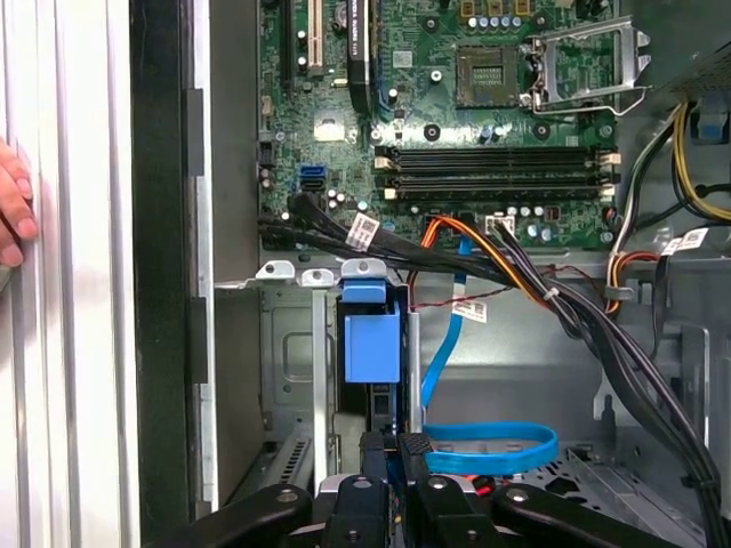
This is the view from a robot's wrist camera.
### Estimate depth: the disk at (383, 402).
roughly 18.0 centimetres

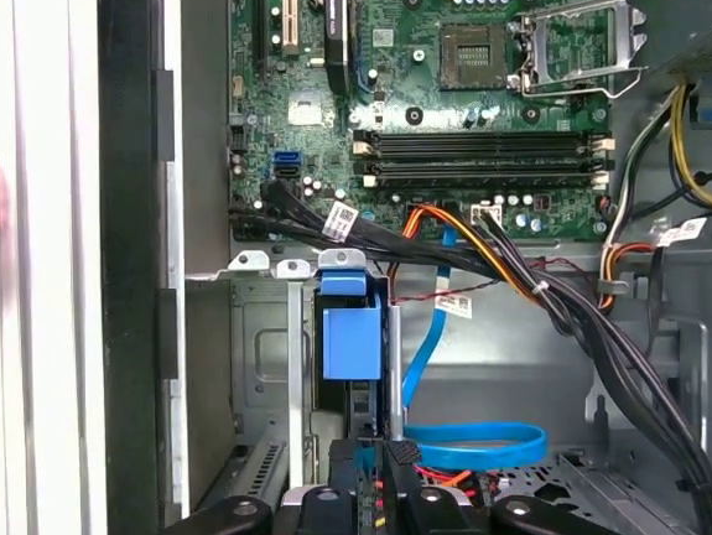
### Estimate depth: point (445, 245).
roughly 27.0 centimetres

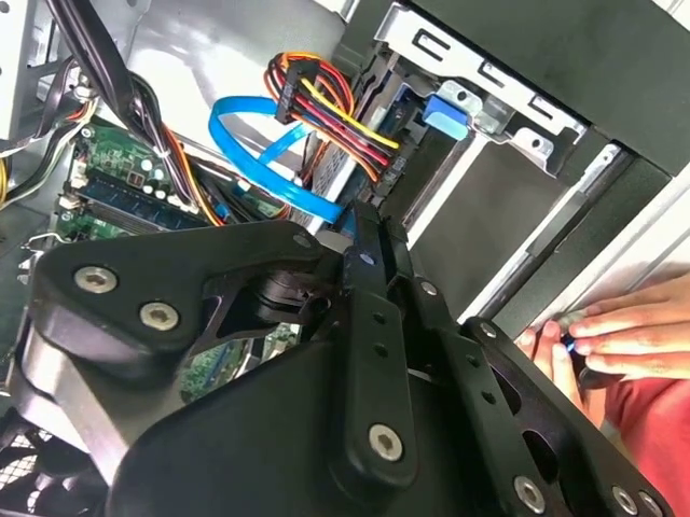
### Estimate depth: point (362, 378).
roughly 7.2 centimetres

